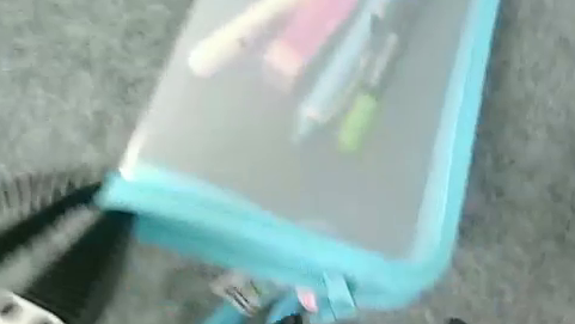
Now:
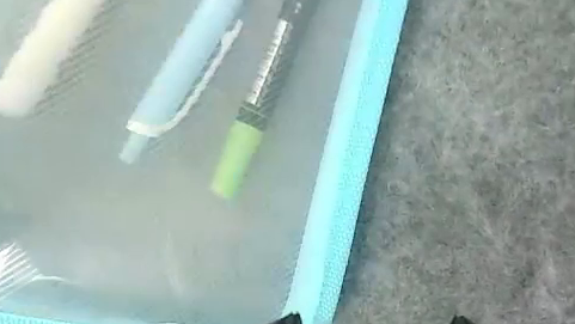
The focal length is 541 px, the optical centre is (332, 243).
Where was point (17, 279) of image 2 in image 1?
out of view
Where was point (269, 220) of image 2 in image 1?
out of view
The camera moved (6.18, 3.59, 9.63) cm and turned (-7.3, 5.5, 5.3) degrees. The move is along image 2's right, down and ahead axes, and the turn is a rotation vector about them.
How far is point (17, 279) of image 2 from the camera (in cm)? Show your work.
In image 1: out of view, so can't triangulate
Depth: about 19.1 cm
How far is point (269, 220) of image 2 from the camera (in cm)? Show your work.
In image 1: out of view, so can't triangulate
Depth: about 19.9 cm
